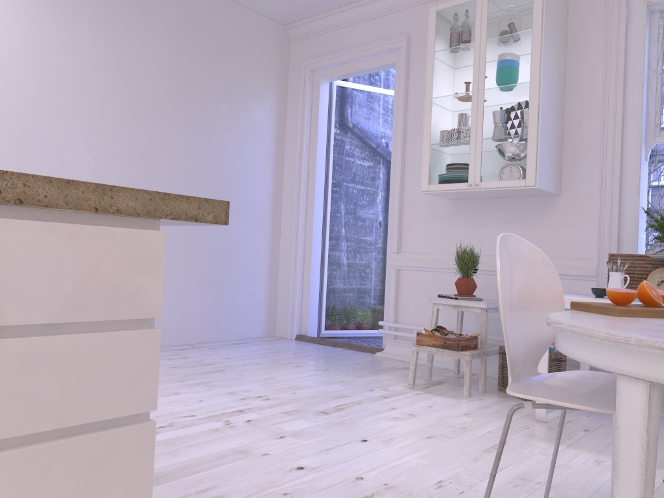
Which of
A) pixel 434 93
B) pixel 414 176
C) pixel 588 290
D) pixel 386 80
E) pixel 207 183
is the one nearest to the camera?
pixel 588 290

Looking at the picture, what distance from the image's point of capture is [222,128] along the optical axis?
490 cm

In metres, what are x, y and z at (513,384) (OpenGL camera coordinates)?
(0.48, -0.35, -1.51)

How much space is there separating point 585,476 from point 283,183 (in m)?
3.91

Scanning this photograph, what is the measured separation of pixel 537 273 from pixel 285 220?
12.7 ft

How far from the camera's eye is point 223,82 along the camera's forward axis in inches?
193

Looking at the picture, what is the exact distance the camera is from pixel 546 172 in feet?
11.7

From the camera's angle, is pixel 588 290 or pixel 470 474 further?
pixel 588 290

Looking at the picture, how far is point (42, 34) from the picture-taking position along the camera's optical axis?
12.4 ft

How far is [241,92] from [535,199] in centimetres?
268

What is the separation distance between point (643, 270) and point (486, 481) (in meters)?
1.76

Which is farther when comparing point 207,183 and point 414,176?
point 207,183

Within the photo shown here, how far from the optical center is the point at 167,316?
4539 millimetres

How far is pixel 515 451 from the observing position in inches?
92.1

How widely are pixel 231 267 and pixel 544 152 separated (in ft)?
9.00

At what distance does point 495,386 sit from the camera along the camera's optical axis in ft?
11.8

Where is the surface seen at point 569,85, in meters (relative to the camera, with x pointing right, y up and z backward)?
(1.55, 1.06, -3.74)

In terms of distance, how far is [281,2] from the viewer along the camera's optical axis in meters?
4.95

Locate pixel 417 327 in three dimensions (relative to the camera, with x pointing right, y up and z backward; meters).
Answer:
(0.65, -0.59, -4.33)

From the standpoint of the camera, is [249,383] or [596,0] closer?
[249,383]

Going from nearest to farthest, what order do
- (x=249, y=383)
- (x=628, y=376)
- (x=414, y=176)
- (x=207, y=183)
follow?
(x=628, y=376) < (x=249, y=383) < (x=414, y=176) < (x=207, y=183)

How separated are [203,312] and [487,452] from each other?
3.03 meters

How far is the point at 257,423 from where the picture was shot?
8.41ft
